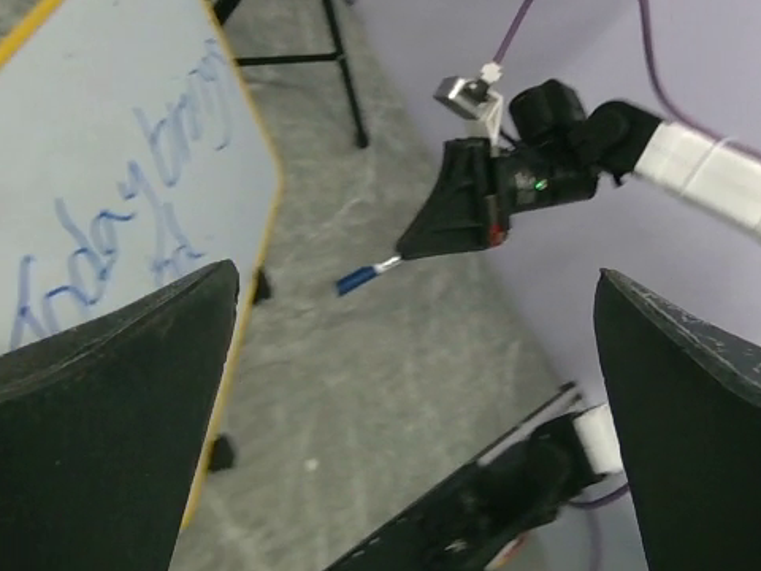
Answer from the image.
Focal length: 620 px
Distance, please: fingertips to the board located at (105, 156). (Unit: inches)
11.2 inches
